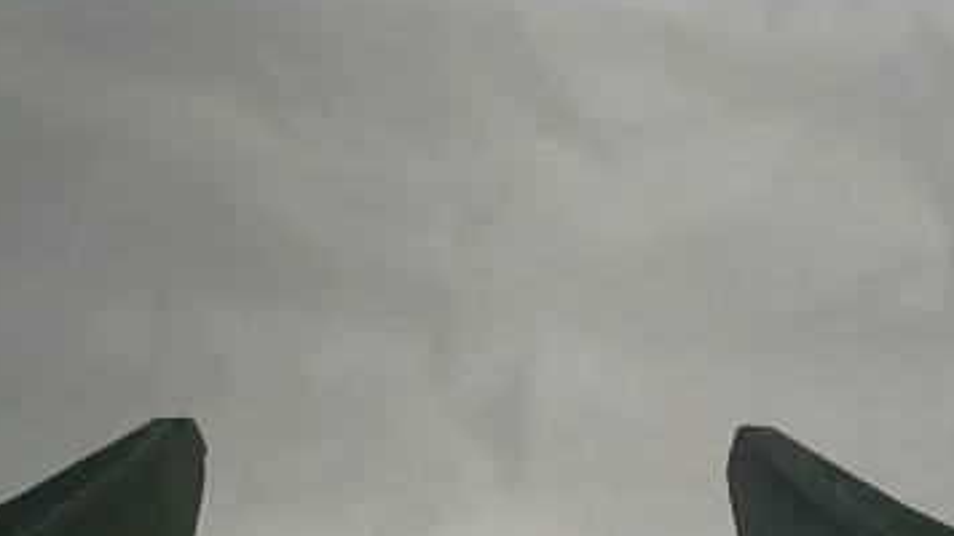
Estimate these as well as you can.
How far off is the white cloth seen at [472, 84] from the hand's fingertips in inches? 5.4 inches
